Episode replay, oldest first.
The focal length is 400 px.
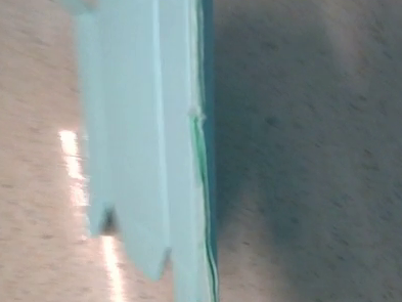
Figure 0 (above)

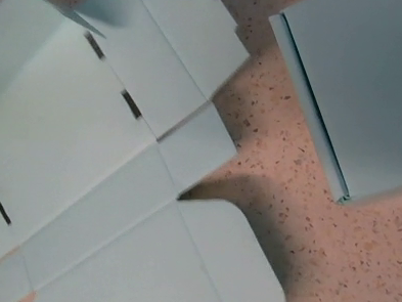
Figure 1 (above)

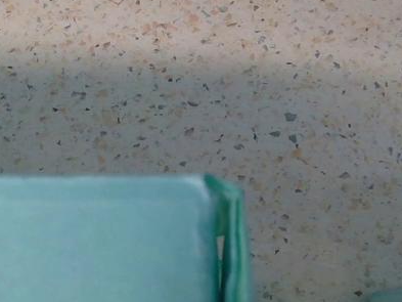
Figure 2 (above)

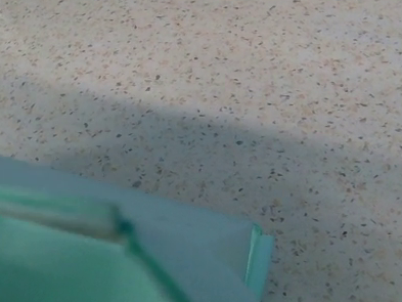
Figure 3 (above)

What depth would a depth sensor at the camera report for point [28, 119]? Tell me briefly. I'd estimate 26.9 centimetres.
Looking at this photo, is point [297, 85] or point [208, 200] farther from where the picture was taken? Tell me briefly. Point [297, 85] is more distant.
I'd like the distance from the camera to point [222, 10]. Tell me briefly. It's 30.8 centimetres away.
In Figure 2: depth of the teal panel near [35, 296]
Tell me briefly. It's roughly 6.1 centimetres from the lens.
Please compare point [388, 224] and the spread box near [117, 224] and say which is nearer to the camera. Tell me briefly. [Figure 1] The nearer one is point [388, 224].
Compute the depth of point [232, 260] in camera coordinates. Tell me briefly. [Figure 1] The camera is 23.3 centimetres from point [232, 260].
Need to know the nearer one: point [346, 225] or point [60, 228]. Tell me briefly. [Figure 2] Point [60, 228], by the look of it.
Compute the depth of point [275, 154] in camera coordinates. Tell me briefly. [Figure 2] Roughly 14.7 centimetres.
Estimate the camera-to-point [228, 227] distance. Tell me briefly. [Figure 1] Roughly 23.8 centimetres from the viewpoint.
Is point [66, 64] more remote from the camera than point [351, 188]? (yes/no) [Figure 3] yes
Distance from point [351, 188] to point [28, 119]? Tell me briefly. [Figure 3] Roughly 20.7 centimetres.
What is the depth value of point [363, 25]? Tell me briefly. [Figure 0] Looks like 32.4 centimetres.
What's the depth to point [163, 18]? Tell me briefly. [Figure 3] Depth: 31.2 centimetres.
